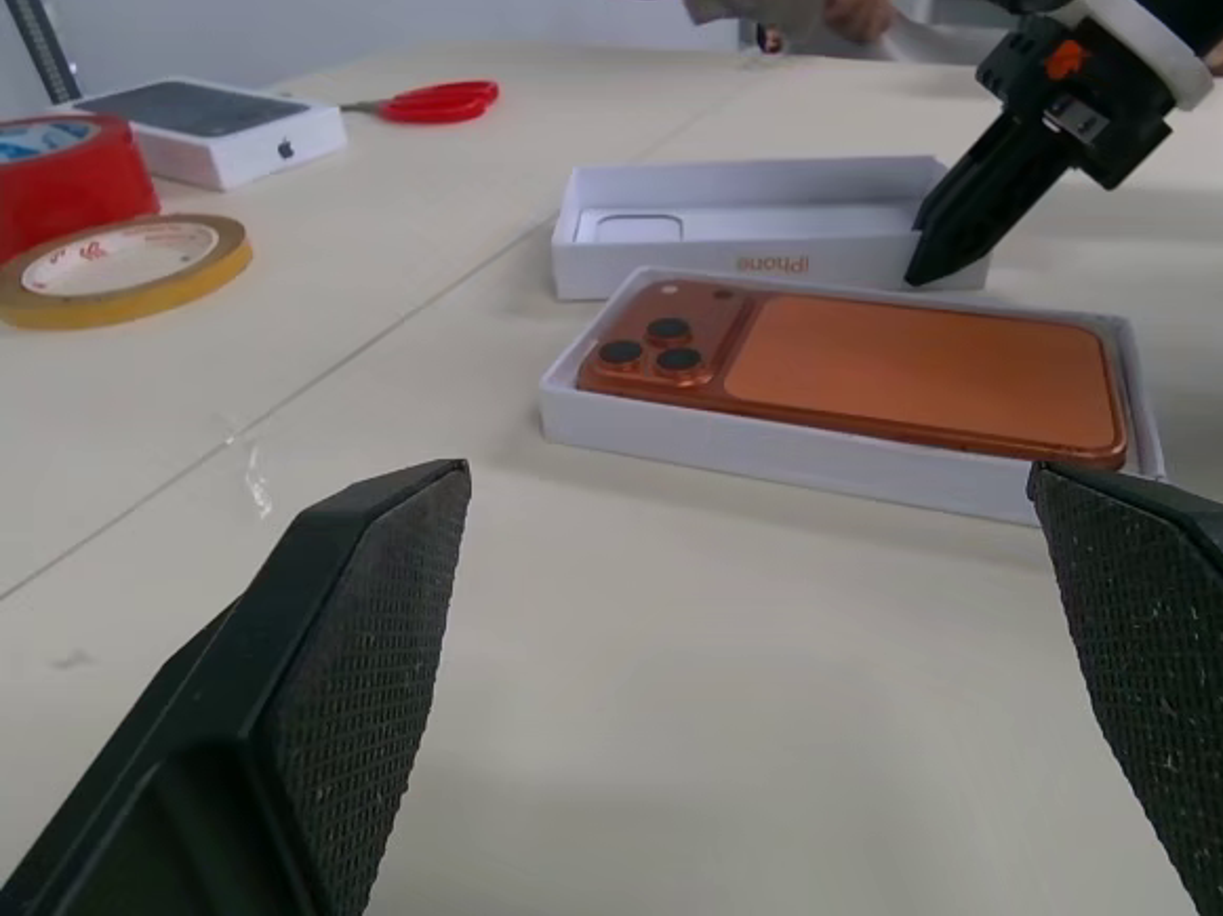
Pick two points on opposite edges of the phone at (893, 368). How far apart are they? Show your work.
Physical size ≈ 15.6 cm
Edges: (608, 327), (1121, 402)
Apparent size = √((1121 - 608)² + (402 - 327)²) = 518 px
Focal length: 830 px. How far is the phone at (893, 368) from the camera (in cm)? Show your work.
Distance from the camera = focal length × physical size / apparent size = 830 × 15.6 / 518 = 25.0 cm
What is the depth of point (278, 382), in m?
0.298
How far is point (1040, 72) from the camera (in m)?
0.282
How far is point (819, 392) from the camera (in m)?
0.242
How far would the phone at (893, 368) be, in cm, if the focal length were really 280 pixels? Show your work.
Distance from the camera = focal length × physical size / apparent size = 280 × 15.6 / 518 = 8.4 cm
